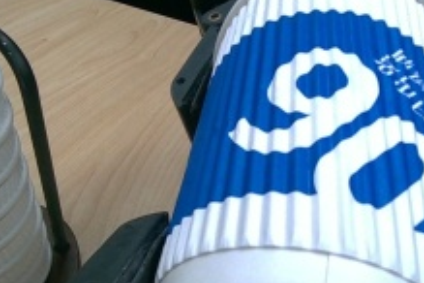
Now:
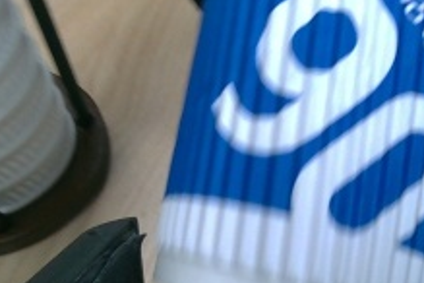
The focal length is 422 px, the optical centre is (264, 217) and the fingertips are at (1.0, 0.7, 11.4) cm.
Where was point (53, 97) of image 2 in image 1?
[39, 228]
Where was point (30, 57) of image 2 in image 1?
[22, 177]
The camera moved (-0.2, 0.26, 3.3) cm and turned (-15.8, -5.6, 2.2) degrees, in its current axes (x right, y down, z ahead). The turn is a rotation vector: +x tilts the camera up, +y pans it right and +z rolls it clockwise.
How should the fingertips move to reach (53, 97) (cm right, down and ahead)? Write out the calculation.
Match in image 1: (39, 228)
Lens distortion: small
With the camera's turn undone = (39, 228) rotated by (15.8, 5.6, -2.2) degrees = (83, 119)
Parallax in x = 83 - 53 = 30 px
Pixels from centre = 83 - 264 = -181 px
Depth = (focal length * move right - pixels from centre * move ahead) / parallax = (422 * (-0.2) - (-181) * 3.3) / 30 = (-84.4 - (-597.3)) / 30 = 512.9 / 30 = 17.1 cm
Right of the camera = (x - centre x) * depth / focal length = (53 - 264) * 17.1 / 422 = -8.6 cm
Down from the camera = (y - centre y) * depth / focal length = (97 - 217) * 17.1 / 422 = -4.9 cm
From the fingertips = (right, down, depth) - fingertips = (-8.6, -4.9, 17.1) - (1.0, 0.7, 11.4) = (-9.6, -5.6, 5.7) cm
Between the fingers? no
